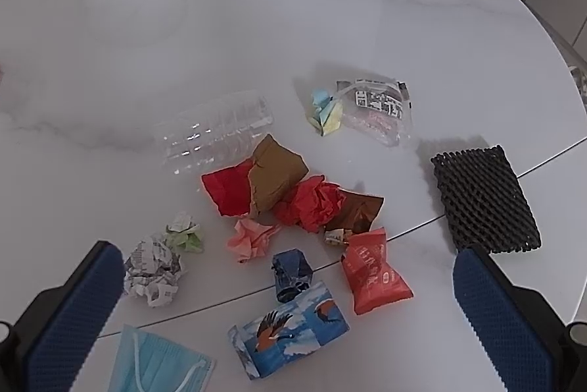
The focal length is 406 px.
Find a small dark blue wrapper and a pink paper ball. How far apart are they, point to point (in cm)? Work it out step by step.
Small dark blue wrapper: at (292, 272), depth ~ 33.7 cm
Pink paper ball: at (253, 238), depth ~ 37.3 cm
Gap in the image plane ~ 4.2 cm
Depth gap = 37.3 - 33.7 = 3.6 cm
Total distance = sqrt(gap in the image plane**2 + depth gap**2) = sqrt(4.2**2 + 3.6**2) = 5.5 cm
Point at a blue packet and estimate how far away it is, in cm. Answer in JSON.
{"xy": [289, 330], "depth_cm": 31.0}
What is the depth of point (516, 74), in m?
0.529
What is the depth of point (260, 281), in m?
0.363
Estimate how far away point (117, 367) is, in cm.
30.4
